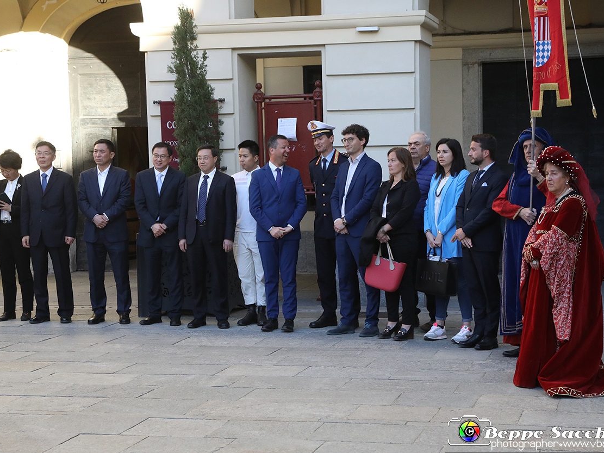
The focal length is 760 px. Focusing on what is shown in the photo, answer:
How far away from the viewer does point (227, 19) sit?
930cm

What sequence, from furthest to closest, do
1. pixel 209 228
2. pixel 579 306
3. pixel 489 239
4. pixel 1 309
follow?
pixel 1 309 → pixel 209 228 → pixel 489 239 → pixel 579 306

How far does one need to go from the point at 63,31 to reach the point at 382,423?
10107 millimetres

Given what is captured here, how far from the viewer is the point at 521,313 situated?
6.30 m

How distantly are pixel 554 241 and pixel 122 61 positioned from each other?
931 centimetres

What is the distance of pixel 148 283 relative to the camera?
8.32m

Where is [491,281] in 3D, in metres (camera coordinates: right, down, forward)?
(1.66, 0.48, 6.65)

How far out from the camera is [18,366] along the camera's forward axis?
21.5 ft

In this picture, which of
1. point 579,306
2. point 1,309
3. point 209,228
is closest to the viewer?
point 579,306

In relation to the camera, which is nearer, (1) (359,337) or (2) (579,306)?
(2) (579,306)

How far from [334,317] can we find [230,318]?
1.31 m

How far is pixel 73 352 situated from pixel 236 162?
3.34 metres

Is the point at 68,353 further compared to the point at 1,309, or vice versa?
the point at 1,309

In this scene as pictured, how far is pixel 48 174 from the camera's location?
8.56 m

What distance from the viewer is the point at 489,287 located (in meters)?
6.64

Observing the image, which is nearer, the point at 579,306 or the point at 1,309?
the point at 579,306

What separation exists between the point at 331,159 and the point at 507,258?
2301 mm

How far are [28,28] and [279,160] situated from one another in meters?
6.83

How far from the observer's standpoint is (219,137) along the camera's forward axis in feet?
30.6

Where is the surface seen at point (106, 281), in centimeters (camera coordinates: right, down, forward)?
(-307, 86, 1192)

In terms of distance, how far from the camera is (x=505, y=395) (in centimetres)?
523

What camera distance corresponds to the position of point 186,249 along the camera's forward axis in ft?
26.3

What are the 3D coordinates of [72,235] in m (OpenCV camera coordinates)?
(-2.58, 0.10, 8.54)
